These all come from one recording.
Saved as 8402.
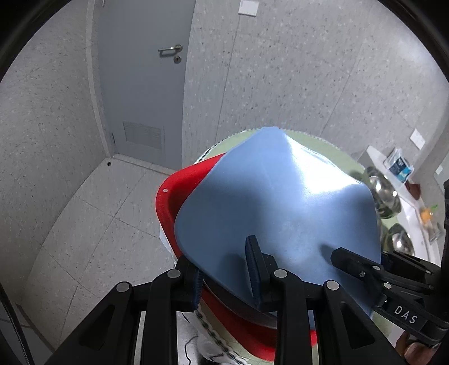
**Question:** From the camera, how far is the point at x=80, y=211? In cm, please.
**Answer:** 108.1 cm

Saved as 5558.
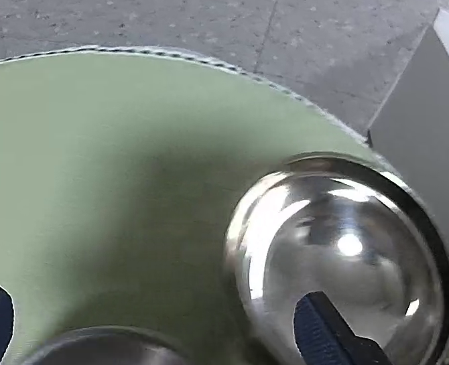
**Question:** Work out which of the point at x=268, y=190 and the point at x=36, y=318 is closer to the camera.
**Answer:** the point at x=36, y=318

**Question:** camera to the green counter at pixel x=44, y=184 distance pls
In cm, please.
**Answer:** 26.1 cm

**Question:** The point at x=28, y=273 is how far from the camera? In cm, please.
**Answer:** 22.2 cm

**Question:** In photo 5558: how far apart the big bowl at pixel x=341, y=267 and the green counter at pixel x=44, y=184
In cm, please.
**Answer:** 20.0 cm

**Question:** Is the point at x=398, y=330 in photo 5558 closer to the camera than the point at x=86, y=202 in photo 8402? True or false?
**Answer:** true

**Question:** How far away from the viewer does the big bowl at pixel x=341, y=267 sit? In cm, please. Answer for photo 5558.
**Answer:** 25.6 cm

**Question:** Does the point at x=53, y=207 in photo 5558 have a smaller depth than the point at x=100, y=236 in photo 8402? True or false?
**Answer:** true

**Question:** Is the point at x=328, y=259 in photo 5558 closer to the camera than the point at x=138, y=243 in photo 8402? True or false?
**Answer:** true

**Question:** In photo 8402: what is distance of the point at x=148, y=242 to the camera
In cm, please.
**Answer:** 106.4 cm

